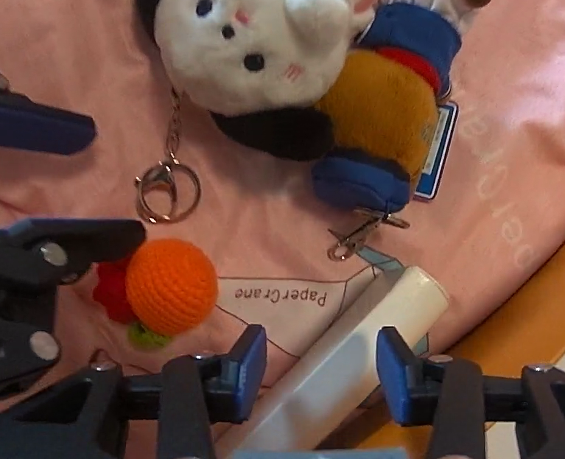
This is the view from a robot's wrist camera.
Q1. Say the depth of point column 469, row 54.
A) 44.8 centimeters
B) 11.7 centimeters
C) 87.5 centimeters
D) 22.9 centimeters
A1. D

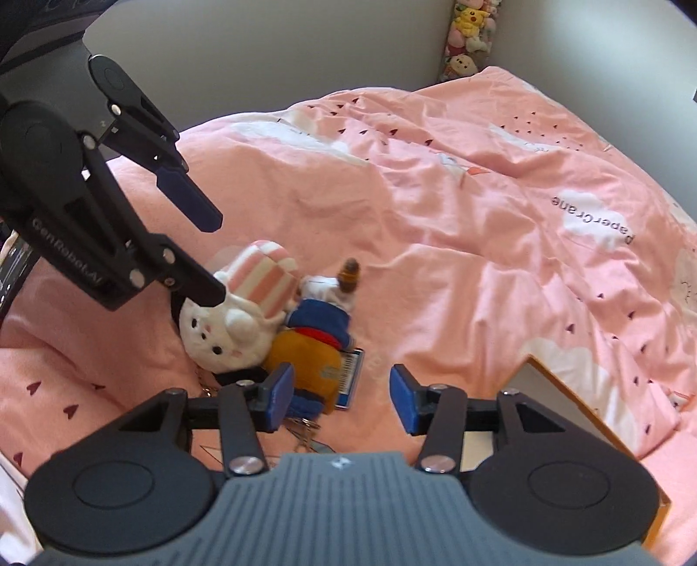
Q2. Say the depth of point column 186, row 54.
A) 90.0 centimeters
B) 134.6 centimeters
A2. A

